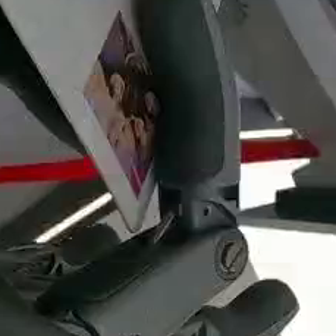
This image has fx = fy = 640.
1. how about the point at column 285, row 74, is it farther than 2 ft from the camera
yep
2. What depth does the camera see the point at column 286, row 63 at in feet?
4.0
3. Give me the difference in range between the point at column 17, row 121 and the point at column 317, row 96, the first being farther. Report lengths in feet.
5.2
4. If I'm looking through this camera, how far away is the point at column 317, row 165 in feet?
4.0
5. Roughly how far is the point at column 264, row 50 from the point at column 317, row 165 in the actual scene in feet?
0.8
